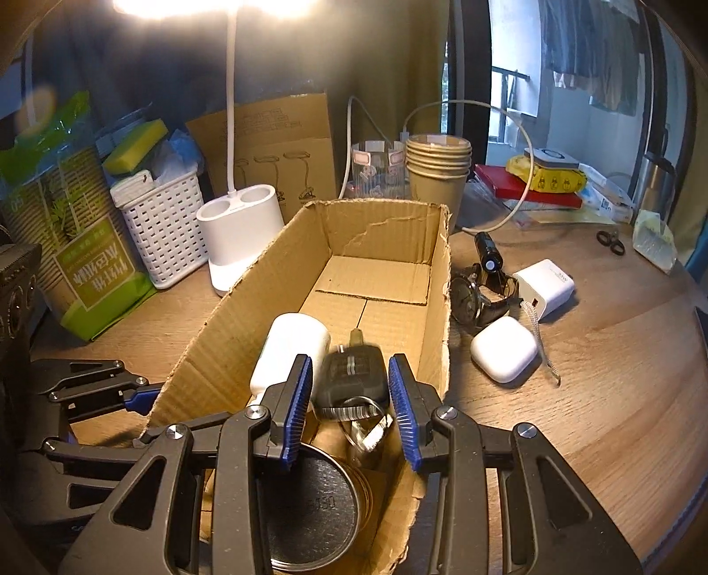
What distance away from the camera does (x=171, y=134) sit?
0.253 metres

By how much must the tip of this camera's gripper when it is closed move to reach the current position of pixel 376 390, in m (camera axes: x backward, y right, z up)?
(0.025, 0.010, -0.004)

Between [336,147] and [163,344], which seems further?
[336,147]

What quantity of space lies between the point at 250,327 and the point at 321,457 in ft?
0.382

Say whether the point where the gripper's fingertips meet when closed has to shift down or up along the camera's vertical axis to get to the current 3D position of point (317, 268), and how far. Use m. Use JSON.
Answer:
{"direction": "up", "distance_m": 0.057}

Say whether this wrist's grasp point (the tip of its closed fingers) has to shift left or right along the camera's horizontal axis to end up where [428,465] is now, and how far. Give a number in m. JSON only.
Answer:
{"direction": "right", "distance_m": 0.022}

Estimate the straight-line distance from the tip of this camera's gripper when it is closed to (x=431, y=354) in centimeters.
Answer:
4.7

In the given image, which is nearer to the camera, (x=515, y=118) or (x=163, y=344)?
(x=163, y=344)

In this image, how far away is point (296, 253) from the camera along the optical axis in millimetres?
231

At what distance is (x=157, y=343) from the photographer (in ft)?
0.707

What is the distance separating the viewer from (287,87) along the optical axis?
0.937 feet

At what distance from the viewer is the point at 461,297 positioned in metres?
0.205

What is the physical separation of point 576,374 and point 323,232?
273mm

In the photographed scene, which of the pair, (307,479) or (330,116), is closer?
(307,479)

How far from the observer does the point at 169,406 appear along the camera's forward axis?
11.1 cm

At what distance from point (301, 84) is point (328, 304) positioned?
0.984 feet

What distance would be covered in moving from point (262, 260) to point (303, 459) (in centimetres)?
14.3

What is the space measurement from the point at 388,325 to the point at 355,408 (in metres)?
0.119

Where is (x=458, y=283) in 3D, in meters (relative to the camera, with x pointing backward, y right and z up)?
(-0.207, 0.087, 0.005)

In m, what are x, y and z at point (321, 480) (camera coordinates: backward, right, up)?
(-0.079, -0.010, -0.067)

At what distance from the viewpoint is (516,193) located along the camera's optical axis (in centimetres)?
33.3

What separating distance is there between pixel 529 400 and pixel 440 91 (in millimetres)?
407

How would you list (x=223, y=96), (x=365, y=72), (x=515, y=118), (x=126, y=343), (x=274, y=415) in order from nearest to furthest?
(x=274, y=415) → (x=126, y=343) → (x=223, y=96) → (x=365, y=72) → (x=515, y=118)

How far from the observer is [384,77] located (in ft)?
1.011

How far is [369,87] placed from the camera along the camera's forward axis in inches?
12.65

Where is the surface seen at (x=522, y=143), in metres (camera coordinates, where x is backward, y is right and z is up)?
(-1.584, 1.349, 1.142)

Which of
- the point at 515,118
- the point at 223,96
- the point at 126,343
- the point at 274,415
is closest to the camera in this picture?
the point at 274,415
